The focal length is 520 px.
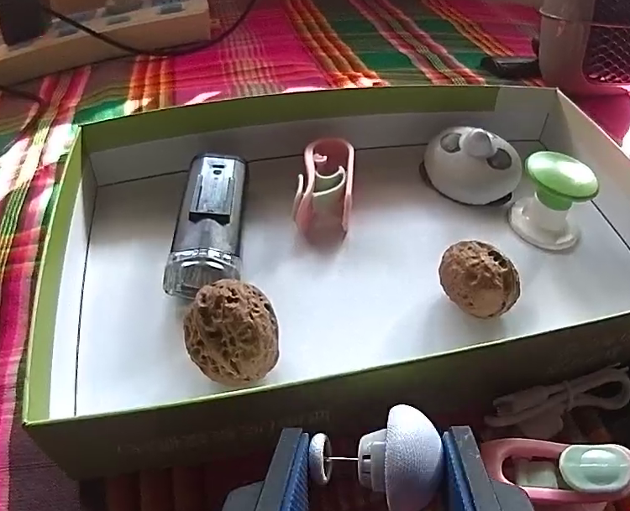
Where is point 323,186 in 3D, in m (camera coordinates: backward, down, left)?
(-0.214, -0.029, -0.003)

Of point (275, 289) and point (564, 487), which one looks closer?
point (564, 487)

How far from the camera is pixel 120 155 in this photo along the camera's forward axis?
0.224 meters

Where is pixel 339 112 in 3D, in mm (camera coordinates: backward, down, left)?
(-236, -67, -11)

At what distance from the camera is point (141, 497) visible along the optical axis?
13.3cm

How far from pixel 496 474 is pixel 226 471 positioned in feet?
0.249

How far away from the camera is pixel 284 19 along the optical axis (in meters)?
0.413

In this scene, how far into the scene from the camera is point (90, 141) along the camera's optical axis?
215 mm

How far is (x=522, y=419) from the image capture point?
139 mm

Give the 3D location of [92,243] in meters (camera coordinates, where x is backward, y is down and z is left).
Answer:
(-0.205, -0.007, 0.094)

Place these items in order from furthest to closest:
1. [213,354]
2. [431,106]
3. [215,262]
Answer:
[431,106]
[215,262]
[213,354]

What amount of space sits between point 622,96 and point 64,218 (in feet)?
1.297

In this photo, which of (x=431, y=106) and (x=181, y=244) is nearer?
(x=181, y=244)

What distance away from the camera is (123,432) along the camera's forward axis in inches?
4.67

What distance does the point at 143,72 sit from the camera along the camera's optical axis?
0.335m

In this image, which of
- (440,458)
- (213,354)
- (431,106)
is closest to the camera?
(440,458)

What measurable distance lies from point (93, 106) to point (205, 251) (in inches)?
7.45

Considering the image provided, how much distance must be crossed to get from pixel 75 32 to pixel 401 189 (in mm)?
292

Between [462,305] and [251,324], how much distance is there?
0.237 feet

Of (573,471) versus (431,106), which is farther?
(431,106)

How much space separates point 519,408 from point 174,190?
170 mm

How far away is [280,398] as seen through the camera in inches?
4.82

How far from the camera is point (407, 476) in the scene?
0.102m
